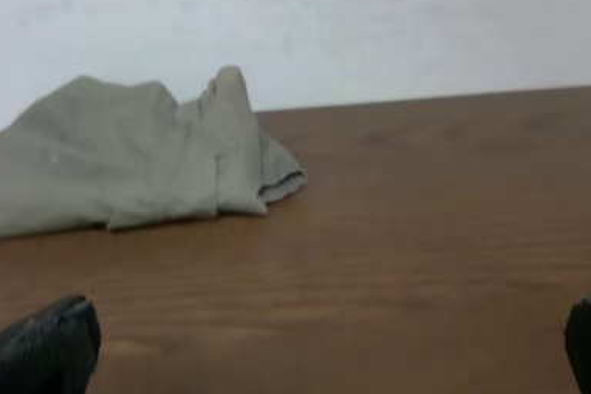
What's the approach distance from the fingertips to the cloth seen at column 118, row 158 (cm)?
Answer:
~31.7 cm
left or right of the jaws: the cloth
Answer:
Left
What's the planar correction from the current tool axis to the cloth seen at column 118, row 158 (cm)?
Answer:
19.1 cm left; 13.1 cm down
